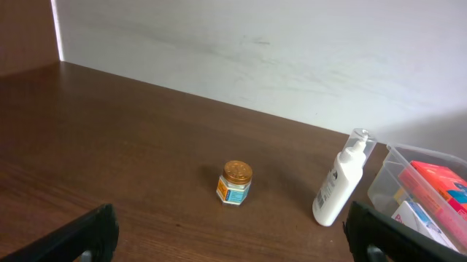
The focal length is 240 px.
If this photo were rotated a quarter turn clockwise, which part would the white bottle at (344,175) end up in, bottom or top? bottom
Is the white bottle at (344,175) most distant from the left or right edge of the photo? left
